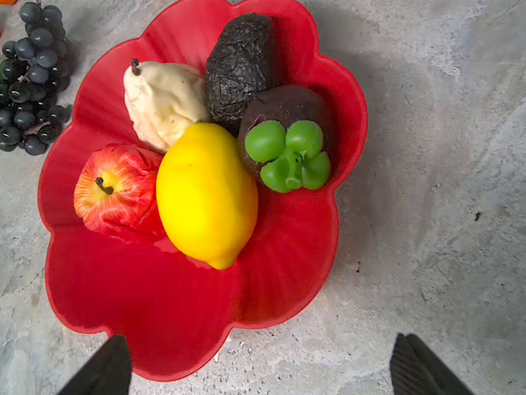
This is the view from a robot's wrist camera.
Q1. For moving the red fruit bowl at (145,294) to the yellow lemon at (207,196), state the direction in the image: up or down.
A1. up

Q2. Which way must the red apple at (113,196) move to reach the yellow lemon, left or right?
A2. right

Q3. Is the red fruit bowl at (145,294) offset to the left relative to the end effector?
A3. yes

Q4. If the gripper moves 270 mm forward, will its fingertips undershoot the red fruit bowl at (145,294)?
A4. no

